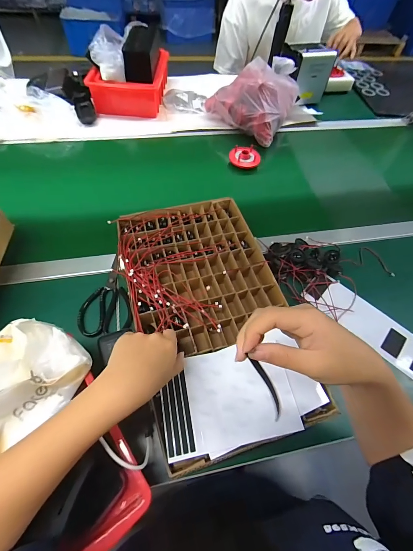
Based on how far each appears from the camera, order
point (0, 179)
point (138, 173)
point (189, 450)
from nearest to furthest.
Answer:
point (189, 450)
point (0, 179)
point (138, 173)

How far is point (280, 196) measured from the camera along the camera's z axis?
79.0 centimetres

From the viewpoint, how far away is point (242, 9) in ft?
3.05

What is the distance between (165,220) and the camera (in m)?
0.56

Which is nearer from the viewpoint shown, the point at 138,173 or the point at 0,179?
the point at 0,179

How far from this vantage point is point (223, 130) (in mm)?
804

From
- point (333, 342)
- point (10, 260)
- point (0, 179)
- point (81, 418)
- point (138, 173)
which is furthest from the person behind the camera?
point (138, 173)

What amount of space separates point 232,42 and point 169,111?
461 millimetres

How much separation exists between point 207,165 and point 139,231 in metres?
0.53

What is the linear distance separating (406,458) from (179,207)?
1.683ft

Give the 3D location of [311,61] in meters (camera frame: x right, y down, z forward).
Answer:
(0.315, -0.642, 0.804)

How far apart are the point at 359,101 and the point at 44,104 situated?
104.2 cm

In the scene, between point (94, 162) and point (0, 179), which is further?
point (94, 162)

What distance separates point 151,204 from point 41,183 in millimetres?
352

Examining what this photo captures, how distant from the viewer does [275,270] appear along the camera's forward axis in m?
0.52

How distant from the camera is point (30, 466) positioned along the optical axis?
0.780 feet

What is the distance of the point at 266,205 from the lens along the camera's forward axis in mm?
836

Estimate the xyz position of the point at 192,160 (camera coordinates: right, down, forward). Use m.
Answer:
(-0.049, -0.401, 0.936)

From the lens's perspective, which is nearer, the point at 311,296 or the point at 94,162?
the point at 311,296

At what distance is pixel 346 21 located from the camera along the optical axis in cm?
106.8

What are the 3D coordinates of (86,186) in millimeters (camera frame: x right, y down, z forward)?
(-404, -300, 908)

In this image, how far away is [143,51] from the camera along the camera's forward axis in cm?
73.5

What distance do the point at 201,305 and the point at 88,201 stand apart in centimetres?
70.0
